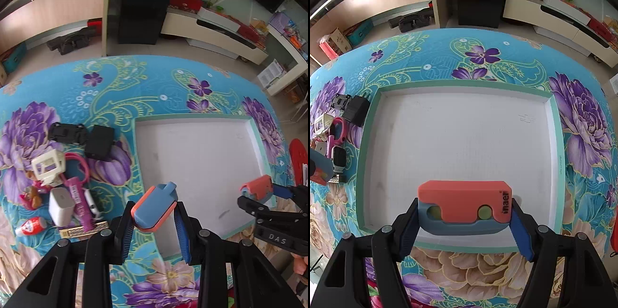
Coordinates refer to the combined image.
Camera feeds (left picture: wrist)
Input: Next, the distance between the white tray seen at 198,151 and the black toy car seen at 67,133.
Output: 23.5 centimetres
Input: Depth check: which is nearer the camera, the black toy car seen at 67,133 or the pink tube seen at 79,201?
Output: the pink tube
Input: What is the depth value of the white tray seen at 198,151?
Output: 26.6 centimetres
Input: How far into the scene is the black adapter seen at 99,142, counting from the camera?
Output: 21.2 centimetres
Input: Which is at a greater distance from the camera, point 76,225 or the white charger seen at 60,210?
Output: point 76,225
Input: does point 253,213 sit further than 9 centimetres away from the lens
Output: yes
